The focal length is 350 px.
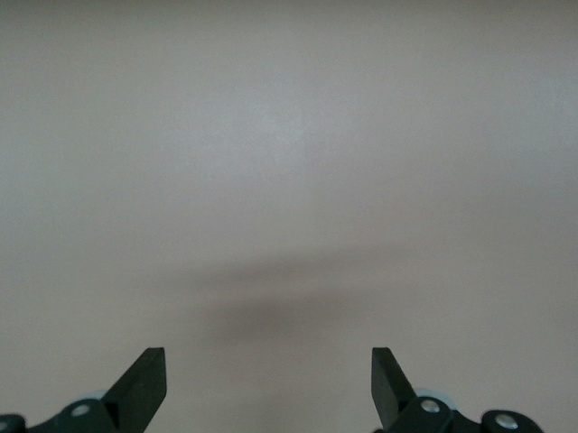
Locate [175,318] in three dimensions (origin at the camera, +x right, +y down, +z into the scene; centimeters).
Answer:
(-19.0, 16.2, 57.2)

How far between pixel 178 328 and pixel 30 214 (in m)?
0.29

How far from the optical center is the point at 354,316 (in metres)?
0.59

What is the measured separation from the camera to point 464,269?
23.13 inches

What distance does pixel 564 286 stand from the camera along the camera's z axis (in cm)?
60.0

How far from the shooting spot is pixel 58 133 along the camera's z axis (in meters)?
0.53

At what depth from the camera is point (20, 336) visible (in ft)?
1.84

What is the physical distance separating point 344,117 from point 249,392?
48.3cm

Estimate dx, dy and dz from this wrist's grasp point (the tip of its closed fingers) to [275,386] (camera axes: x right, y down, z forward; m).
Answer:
(-0.017, 0.221, 0.428)

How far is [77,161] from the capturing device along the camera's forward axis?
538 mm

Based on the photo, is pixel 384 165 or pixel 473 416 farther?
pixel 473 416

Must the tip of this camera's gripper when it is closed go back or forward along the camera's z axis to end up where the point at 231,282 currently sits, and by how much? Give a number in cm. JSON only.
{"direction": "forward", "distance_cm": 40.6}

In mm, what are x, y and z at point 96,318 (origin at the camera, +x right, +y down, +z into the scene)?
(-318, 160, 565)

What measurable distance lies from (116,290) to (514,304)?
0.67 meters

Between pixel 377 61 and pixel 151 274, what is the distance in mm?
494

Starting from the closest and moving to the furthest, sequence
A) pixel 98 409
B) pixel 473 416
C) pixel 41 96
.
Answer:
pixel 98 409
pixel 41 96
pixel 473 416

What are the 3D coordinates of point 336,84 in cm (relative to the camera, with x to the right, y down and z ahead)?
(7.0, -21.3, 54.6)

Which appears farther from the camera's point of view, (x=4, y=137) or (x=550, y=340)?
(x=550, y=340)

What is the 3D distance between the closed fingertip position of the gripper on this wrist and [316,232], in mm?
410

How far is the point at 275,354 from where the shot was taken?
587 millimetres

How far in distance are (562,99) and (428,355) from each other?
0.48 m

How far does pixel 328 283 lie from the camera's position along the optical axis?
1.897 feet

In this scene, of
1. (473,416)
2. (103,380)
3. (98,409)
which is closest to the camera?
(98,409)

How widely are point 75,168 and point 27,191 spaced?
83 millimetres

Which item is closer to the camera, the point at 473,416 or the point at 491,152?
the point at 491,152

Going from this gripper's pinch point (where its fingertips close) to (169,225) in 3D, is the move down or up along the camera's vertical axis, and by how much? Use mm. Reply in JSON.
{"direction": "up", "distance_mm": 53}

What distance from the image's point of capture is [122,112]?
0.53 metres
